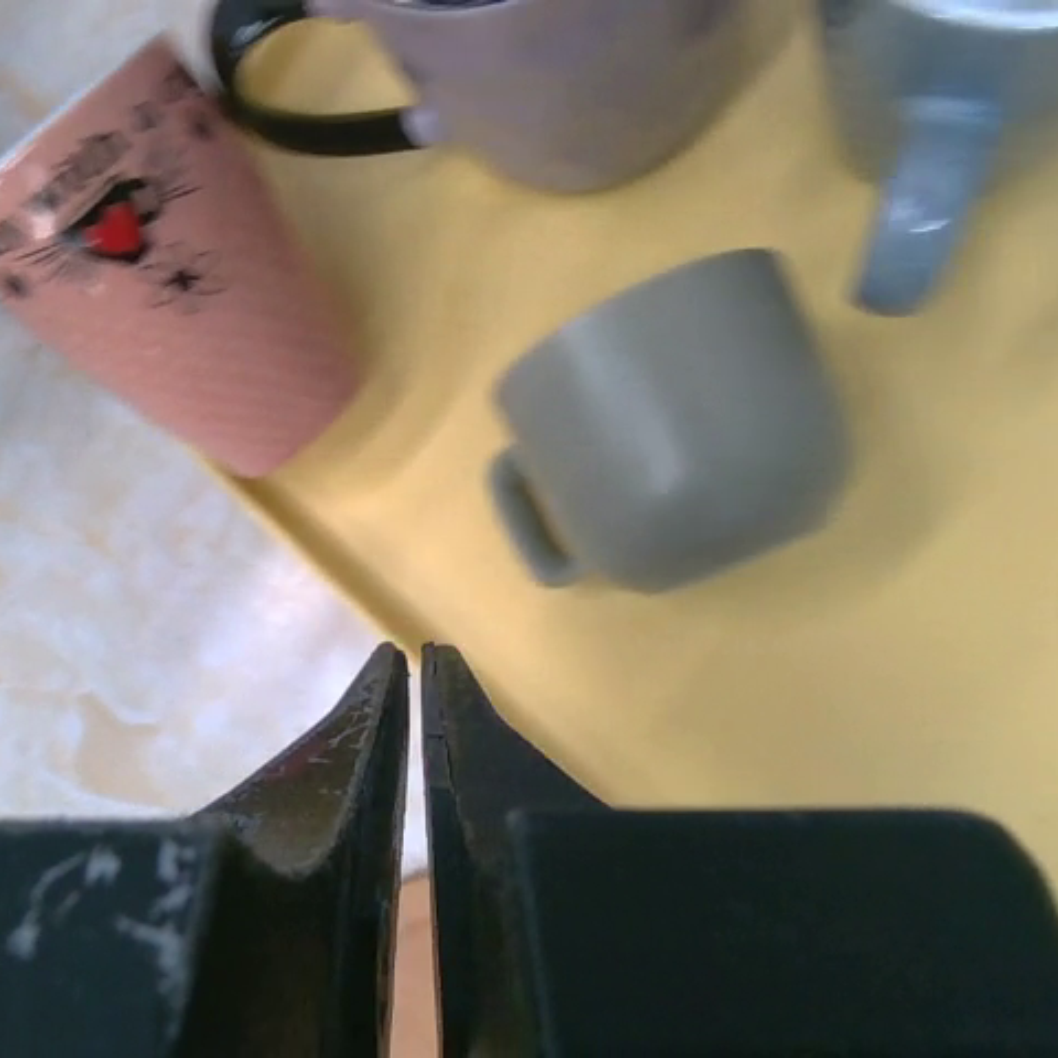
To switch this shot from landscape to portrait, suppose you rotate it a quarter turn to the right, clockwise. Would the grey cup seen at (682, 446) then sit below or above the pink cup seen at (126, 230)?
below
If the image is rotated 180 degrees, which side of the pink cup seen at (126, 230) does the grey cup seen at (682, 446) end up on: left or right?
left
